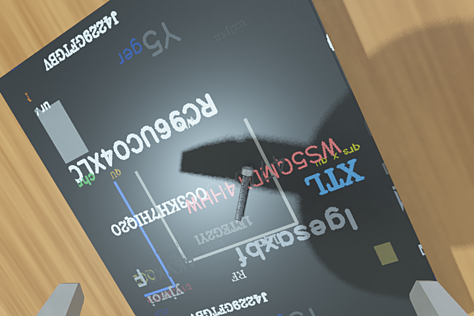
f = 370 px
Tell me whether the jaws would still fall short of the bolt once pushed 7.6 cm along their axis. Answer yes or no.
No
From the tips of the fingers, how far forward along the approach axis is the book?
Around 6.1 cm to go.
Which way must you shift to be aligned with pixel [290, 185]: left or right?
I'd say right.
